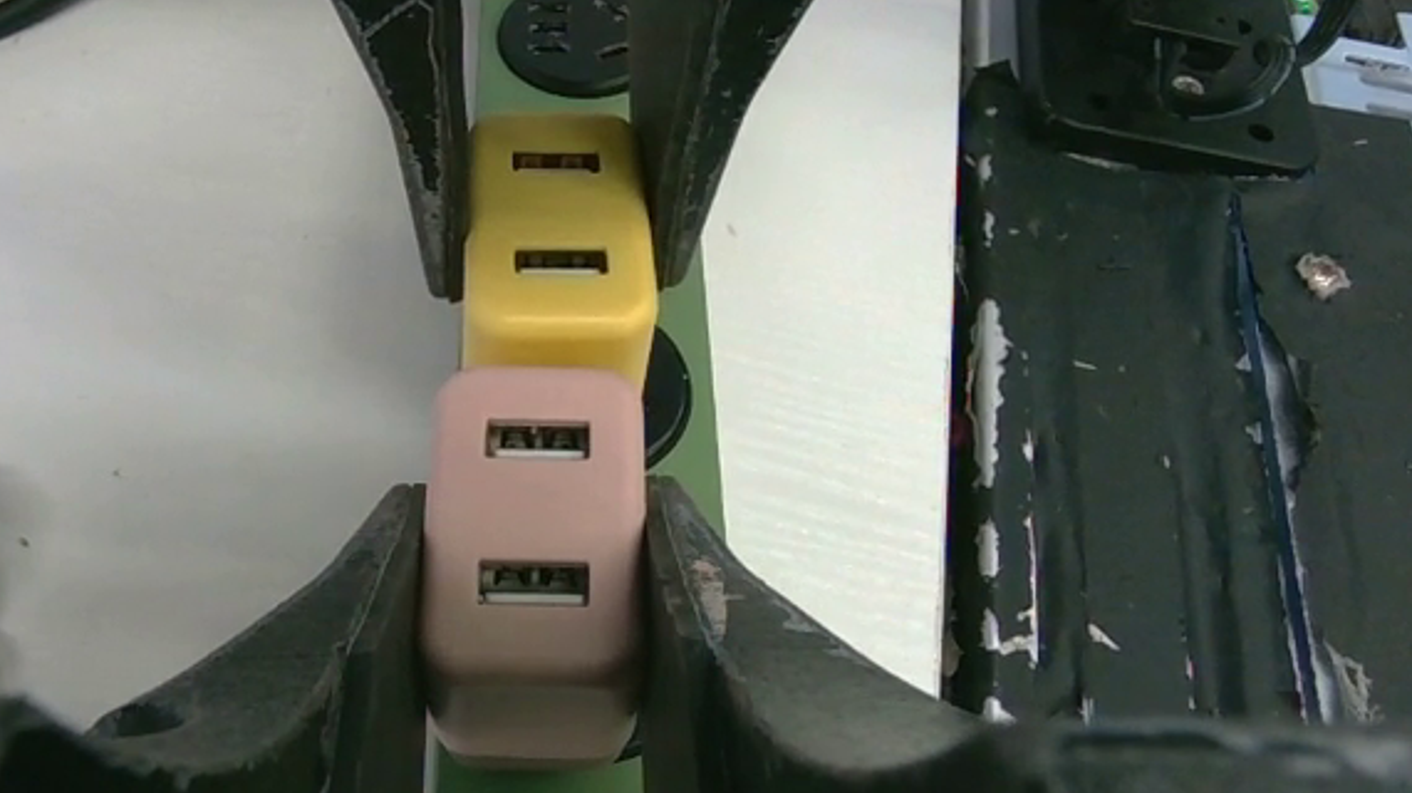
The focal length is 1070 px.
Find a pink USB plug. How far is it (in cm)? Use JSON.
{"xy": [531, 618], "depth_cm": 11.5}
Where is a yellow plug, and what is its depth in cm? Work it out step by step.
Position in the image: (561, 283)
Endpoints: (466, 242), (649, 251)
Apparent span = √((649 − 466)² + (251 − 242)²) = 183 px
Real span ≈ 2.5 cm
Depth = focal length × real span ÷ apparent span = 1070 × 2.5 ÷ 183 = 14.6 cm
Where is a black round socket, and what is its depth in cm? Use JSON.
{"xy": [568, 18], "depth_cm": 23.6}
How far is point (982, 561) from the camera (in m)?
0.209
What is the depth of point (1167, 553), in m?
0.212
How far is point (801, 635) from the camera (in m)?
0.091
